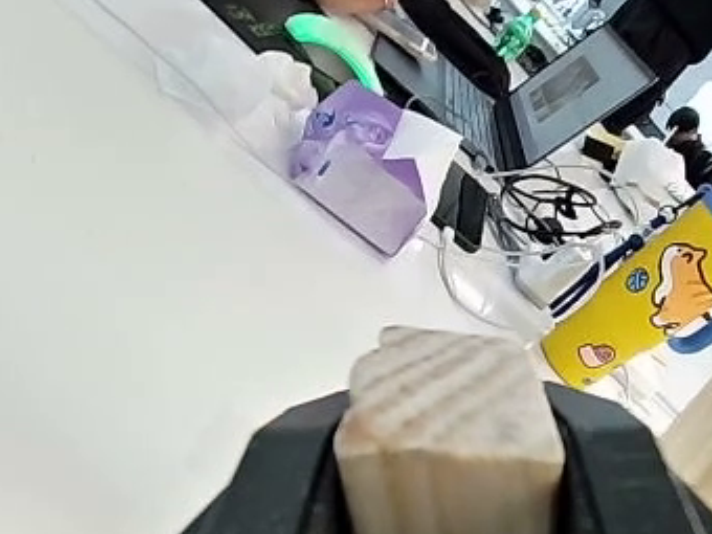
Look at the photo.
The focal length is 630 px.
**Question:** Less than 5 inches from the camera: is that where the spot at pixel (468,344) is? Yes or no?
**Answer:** Yes

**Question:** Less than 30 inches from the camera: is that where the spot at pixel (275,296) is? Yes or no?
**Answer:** Yes

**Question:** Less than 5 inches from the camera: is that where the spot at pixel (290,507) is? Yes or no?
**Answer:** Yes

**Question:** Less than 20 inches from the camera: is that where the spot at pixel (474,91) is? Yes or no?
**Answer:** No

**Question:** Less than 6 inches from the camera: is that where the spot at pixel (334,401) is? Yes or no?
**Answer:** Yes

